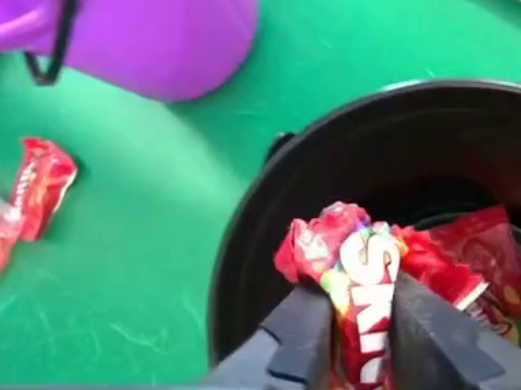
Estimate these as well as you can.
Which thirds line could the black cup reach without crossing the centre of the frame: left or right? right
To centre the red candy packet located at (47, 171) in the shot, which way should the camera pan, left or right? left
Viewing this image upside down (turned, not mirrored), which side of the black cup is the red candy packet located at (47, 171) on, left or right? right
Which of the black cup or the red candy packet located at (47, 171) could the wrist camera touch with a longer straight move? the red candy packet
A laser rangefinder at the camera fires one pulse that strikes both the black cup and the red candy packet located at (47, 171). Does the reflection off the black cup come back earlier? yes
